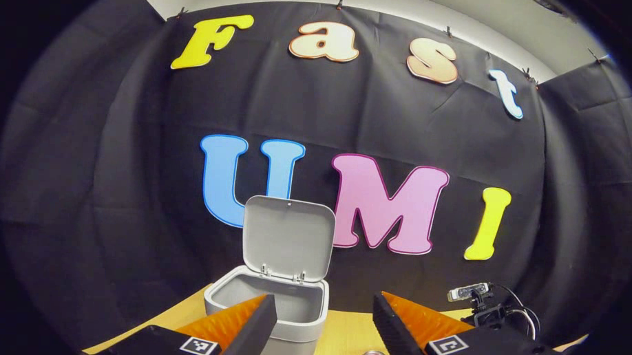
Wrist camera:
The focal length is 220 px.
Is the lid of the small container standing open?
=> Yes, it's open.
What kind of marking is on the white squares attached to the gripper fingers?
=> Black-and-white square marker patterns
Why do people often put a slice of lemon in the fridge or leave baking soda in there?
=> They do it to help reduce unpleasant smells.
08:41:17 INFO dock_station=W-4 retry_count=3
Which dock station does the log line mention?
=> W-4
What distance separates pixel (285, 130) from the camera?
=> 626 mm
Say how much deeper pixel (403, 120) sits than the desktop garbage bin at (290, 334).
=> 348 mm
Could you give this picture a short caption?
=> Gripper facing colourful letters on black cloth
